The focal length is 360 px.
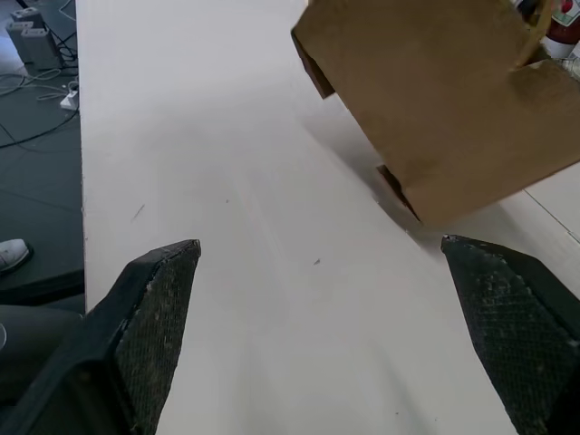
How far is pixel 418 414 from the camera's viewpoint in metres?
0.203

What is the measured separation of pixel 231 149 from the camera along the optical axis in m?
0.349

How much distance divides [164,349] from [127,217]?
0.769ft

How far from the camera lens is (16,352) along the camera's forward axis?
344 mm

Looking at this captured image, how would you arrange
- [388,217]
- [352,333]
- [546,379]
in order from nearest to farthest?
[546,379]
[352,333]
[388,217]

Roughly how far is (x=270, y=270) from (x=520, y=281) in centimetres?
20.2

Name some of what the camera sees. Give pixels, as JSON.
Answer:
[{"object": "bag", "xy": [444, 101]}]

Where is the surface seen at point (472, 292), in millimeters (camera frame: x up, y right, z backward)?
(-19, 46, -88)

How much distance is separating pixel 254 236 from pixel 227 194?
0.051 meters

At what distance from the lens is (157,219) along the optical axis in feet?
0.937

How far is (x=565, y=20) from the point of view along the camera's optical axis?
0.500 m

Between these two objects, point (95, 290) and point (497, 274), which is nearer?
point (497, 274)

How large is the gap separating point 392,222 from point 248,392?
177mm

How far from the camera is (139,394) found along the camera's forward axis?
0.064 m

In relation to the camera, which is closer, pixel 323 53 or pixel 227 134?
pixel 323 53

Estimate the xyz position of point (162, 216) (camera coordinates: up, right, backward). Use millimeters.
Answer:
(1, -100, -289)

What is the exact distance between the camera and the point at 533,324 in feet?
0.217

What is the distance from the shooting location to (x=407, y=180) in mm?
274
